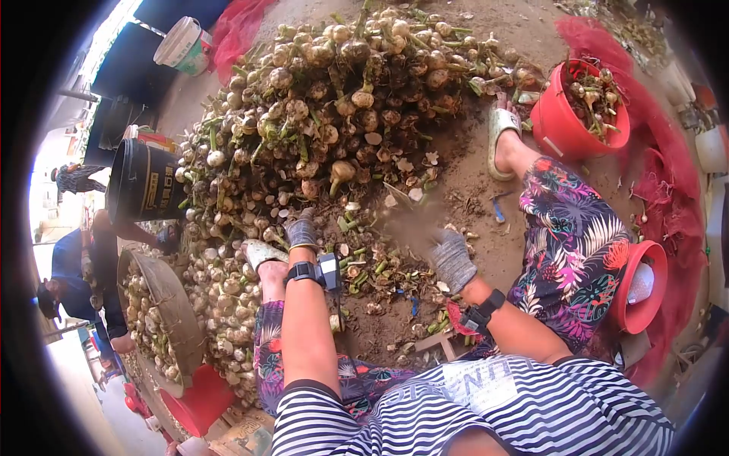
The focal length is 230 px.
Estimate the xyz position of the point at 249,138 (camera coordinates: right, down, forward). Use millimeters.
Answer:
(-406, -285, 566)

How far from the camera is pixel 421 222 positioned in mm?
625

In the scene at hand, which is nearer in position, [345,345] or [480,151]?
[480,151]

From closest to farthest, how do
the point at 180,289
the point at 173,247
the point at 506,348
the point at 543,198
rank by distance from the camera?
the point at 506,348 → the point at 543,198 → the point at 180,289 → the point at 173,247

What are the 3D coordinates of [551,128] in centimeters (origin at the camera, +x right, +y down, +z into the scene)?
(43.5, -28.1, 45.2)

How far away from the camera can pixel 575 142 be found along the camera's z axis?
0.412 m

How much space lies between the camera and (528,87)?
0.541m

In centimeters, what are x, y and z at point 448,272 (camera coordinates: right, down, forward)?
(9.2, 5.5, 33.5)

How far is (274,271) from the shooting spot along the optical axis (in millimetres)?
629

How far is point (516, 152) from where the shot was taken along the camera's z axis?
46.2cm

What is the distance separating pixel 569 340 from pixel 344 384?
44.0 centimetres

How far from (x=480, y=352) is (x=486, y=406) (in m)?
0.216

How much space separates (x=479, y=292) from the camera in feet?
1.067

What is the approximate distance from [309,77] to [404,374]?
0.714 metres

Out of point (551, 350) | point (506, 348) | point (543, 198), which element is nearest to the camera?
point (551, 350)

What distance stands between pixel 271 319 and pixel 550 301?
59.3 cm

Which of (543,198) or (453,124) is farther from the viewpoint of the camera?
(453,124)

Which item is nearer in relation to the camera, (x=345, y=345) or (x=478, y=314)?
(x=478, y=314)

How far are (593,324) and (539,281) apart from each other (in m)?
0.124

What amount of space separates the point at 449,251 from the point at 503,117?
17.35 inches

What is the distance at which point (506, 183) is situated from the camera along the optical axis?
595mm

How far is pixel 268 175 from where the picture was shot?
2.189 ft

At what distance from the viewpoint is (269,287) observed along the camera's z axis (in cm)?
59.4
